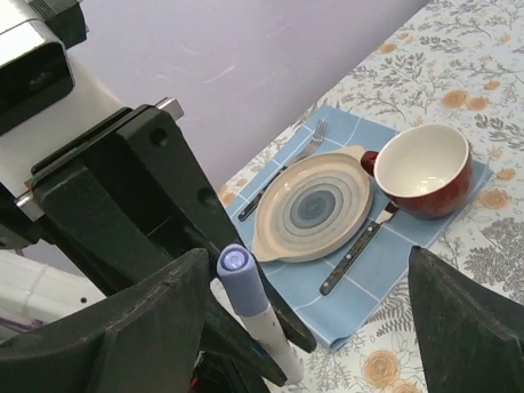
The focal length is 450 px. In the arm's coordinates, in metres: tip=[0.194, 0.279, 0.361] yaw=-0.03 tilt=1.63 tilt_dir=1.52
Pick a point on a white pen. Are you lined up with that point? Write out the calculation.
White pen: at (238, 273)
Going straight down, the gripper lands: below the image
Offset right in the image ~ -0.019 m
Offset up in the image ~ -0.007 m (as if seen from straight overhead; perspective puts the point's pixel above the landing spot)
Image right, in the arm's axes = (cos(yaw), sin(yaw)) = (cos(-0.03), sin(-0.03)) = (1.000, -0.030)
Image up, in the arm's axes = (-sin(yaw), cos(yaw)) = (0.030, 1.000)
Move = offset right * image right + offset up * image up = -0.019 * (1.000, -0.030) + (-0.007) * (0.030, 1.000) = (-0.019, -0.006) m
New position = tip + move = (0.194, 0.279) + (-0.019, -0.006) = (0.175, 0.273) m
Length of the move = sqrt((-0.019)**2 + (-0.006)**2) = 0.01992 m
Lined up (within 0.02 m)? 0.01992 < 0.02, so yes
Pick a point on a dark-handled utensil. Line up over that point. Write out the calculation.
Dark-handled utensil: at (367, 235)
Going straight down, the gripper lands: below the image
Offset right in the image ~ -0.091 m
Offset up in the image ~ 0.282 m
Image right, in the arm's axes = (cos(yaw), sin(yaw)) = (cos(-0.03), sin(-0.03)) = (1.000, -0.030)
Image up, in the arm's axes = (-sin(yaw), cos(yaw)) = (0.030, 1.000)
Move = offset right * image right + offset up * image up = -0.091 * (1.000, -0.030) + 0.282 * (0.030, 1.000) = (-0.083, 0.285) m
New position = tip + move = (0.194, 0.279) + (-0.083, 0.285) = (0.111, 0.564) m
Length of the move = sqrt((-0.083)**2 + 0.285**2) = 0.297 m
Lined up already (within 0.02 m)? 0.297 >= 0.02, so no
